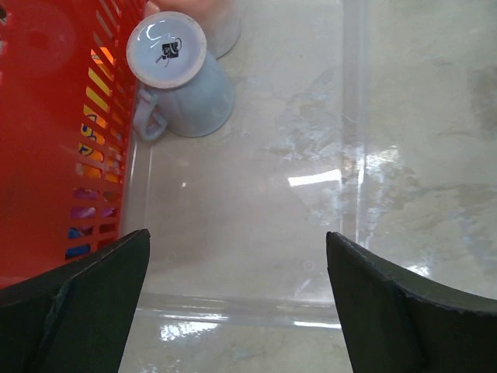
Query: If the image were rotated a full 360 degrees, which side would the red basket at (67, 79) be on, left or right?
Result: left
Query: After a horizontal flip of this photo, the mug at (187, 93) would be on which side of the gripper: left or right?
Result: right
